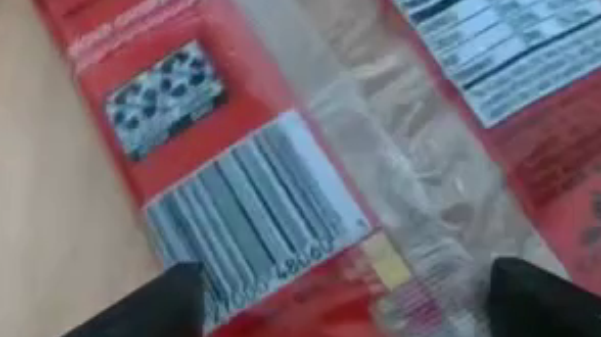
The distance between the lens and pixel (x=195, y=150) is 12.6 cm.
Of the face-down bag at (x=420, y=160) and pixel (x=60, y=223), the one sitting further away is pixel (x=60, y=223).
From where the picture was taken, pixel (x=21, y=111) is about 15.6 cm away.
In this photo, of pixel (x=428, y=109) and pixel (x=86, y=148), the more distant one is pixel (x=86, y=148).
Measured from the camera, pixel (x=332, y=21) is 13.1 cm away.
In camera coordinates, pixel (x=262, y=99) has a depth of 12.7 cm.
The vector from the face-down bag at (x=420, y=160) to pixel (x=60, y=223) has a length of 7.8 cm.
